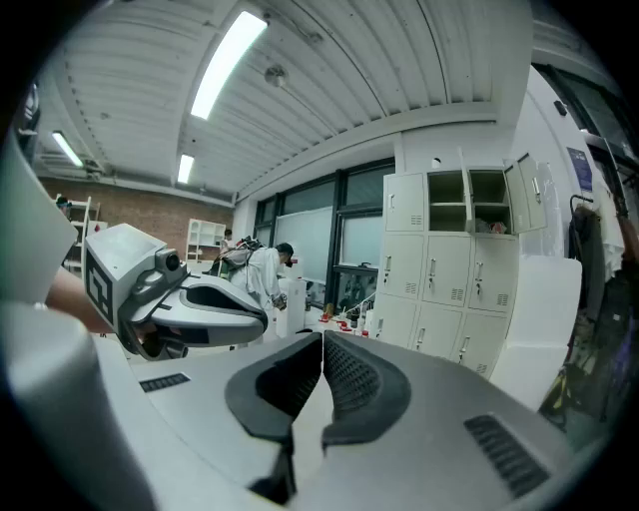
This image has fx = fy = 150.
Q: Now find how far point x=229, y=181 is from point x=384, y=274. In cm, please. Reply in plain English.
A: ~423 centimeters
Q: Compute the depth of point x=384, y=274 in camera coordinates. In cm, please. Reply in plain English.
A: The depth is 104 centimeters.
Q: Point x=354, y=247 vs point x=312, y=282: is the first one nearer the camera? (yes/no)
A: Yes
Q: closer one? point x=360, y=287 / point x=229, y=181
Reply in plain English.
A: It's point x=360, y=287.
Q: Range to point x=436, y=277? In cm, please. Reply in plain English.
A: Looks like 81 centimeters.
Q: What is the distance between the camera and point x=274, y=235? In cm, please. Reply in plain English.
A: Somewhere near 334 centimeters.
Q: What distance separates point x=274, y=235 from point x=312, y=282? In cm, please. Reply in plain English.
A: I get 150 centimeters.
